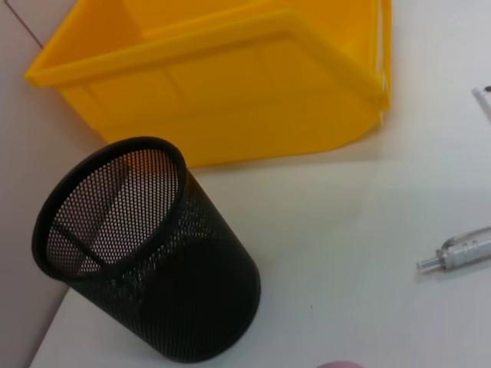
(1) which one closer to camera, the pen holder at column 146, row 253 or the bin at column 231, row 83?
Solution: The pen holder.
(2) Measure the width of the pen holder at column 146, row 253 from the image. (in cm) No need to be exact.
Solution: 8 cm.
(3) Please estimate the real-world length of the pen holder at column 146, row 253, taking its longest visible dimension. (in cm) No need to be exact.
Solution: 13 cm.
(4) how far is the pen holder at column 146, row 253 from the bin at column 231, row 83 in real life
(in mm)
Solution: 132 mm.
